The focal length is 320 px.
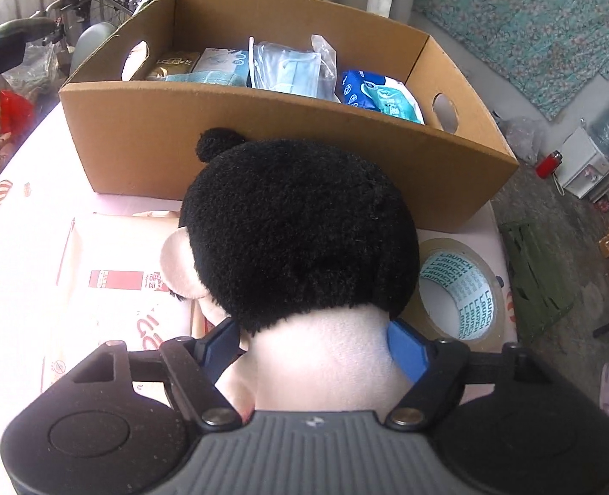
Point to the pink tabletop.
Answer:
(20,257)

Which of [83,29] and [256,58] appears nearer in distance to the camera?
[256,58]

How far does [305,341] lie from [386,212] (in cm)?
7.5

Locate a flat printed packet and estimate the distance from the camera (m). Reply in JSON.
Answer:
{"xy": [131, 291], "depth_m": 0.168}

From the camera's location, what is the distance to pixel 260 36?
38.1cm

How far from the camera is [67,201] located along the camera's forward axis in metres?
0.239

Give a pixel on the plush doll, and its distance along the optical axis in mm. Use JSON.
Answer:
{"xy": [297, 231], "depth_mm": 138}

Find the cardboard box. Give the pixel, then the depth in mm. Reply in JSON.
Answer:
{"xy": [282, 115], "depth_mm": 197}

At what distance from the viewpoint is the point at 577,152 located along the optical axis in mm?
1354

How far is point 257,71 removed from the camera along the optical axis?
35.1 cm

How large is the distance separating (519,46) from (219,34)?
1.595m

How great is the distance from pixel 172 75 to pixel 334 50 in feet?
0.758

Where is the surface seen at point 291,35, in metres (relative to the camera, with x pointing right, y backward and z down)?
(-0.020, -0.384, -0.304)

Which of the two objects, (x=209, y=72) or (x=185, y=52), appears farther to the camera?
(x=185, y=52)

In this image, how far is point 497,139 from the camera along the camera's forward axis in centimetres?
25.8

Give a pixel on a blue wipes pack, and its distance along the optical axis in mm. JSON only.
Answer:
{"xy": [379, 95], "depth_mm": 373}

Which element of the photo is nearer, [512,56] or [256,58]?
[256,58]

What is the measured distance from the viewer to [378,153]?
22.7cm

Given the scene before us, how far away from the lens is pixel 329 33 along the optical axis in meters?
0.385

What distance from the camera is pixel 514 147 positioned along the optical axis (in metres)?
1.461

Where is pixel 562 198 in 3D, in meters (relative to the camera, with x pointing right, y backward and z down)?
(1.552, -1.443, -0.298)

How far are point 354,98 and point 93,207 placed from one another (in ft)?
1.045
